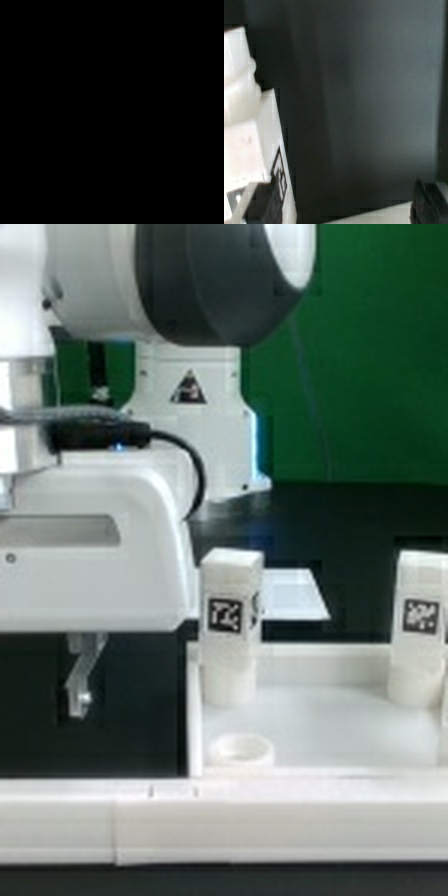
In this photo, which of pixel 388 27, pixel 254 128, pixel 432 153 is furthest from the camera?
pixel 432 153

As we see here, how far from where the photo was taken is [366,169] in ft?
0.411

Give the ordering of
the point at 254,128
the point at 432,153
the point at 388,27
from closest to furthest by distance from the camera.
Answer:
1. the point at 254,128
2. the point at 388,27
3. the point at 432,153

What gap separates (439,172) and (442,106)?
3.3 centimetres

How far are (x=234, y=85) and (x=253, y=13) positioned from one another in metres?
0.030

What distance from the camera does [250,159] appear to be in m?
0.086

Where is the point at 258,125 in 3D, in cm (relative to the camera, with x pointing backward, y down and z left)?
(-8.5, 0.5, 4.2)

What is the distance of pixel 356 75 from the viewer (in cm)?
11.0

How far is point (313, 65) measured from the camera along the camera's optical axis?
107 millimetres

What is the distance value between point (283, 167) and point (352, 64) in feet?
0.209

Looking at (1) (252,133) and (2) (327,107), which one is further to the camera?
(2) (327,107)

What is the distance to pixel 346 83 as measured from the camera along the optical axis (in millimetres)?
111

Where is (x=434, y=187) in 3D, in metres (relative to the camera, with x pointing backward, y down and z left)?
(-0.076, 0.021, -0.047)

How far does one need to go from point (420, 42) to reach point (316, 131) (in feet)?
0.263

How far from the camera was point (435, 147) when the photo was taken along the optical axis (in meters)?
0.124

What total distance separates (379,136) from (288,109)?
0.068 metres

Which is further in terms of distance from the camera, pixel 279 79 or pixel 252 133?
pixel 279 79

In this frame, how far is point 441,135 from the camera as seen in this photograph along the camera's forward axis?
12.2cm

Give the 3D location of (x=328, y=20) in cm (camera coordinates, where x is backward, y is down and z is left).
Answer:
(-10.2, -3.2, 0.6)

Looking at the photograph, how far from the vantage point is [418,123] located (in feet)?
0.392

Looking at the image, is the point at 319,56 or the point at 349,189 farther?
the point at 349,189

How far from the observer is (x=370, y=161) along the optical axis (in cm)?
12.4

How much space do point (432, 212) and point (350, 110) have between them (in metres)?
0.061
